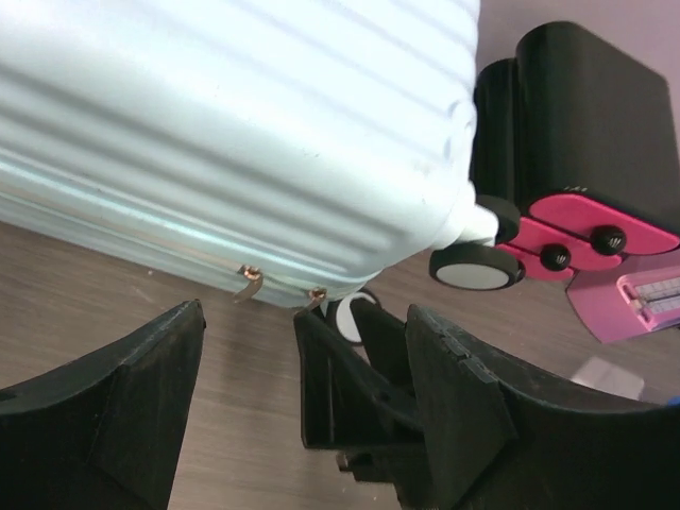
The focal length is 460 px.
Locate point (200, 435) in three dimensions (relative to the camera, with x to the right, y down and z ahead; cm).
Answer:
(-11.7, 15.1, 37.6)

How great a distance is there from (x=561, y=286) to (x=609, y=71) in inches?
11.19

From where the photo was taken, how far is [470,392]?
93 millimetres

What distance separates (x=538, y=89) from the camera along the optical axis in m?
0.456

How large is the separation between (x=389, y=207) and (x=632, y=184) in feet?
1.059

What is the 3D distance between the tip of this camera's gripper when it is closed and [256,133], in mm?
91

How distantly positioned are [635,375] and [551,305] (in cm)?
17.5

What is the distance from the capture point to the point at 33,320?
1.111ft

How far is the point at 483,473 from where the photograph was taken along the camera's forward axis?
86mm

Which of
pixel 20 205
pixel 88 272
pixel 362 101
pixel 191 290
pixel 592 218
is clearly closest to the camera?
pixel 362 101

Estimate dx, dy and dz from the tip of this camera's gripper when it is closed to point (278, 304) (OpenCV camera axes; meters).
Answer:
(-0.042, 0.025, 0.258)

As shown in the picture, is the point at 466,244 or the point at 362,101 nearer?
the point at 362,101

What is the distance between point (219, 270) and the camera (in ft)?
0.996

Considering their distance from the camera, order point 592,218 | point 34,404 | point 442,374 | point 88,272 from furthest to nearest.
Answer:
point 592,218 → point 88,272 → point 442,374 → point 34,404

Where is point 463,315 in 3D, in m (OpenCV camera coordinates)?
(0.144, 0.070, 0.546)

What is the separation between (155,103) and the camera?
184mm

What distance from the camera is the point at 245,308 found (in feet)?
1.384

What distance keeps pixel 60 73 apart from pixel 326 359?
192 mm

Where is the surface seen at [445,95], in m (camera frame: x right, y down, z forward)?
(0.058, -0.089, 0.259)

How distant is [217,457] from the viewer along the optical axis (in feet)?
1.241

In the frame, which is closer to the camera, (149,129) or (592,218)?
(149,129)

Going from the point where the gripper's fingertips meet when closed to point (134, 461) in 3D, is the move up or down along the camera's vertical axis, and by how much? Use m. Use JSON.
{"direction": "down", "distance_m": 0.024}

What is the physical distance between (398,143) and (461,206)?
0.170ft

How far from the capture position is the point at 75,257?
14.33 inches

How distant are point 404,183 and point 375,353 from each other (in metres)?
0.137

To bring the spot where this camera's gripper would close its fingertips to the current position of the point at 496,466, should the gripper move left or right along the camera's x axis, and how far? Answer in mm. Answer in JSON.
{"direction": "right", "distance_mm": 40}
